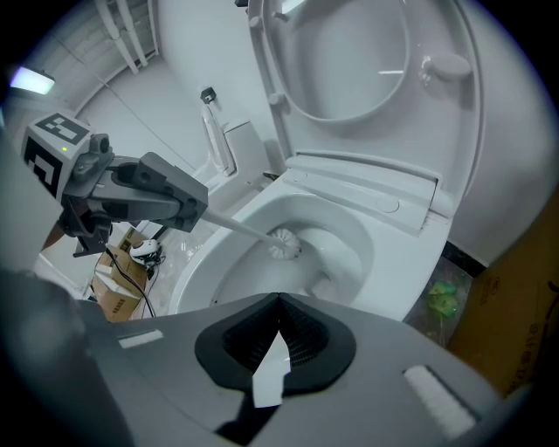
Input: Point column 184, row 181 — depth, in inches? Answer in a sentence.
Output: Looking through the camera, point column 184, row 181 is about 5.4 in away.
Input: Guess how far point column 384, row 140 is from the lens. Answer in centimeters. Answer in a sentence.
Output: From the viewpoint of this photo, point column 384, row 140 is 13.9 cm away.
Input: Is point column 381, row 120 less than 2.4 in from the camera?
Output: no
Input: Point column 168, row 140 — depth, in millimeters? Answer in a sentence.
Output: The range from the camera to point column 168, row 140 is 1532 mm.
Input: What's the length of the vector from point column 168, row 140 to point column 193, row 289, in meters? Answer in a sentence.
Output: A string stretched from point column 168, row 140 to point column 193, row 289 would measure 2.530 m.
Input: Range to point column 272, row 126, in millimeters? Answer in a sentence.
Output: The distance from the camera to point column 272, row 126 is 726 mm.
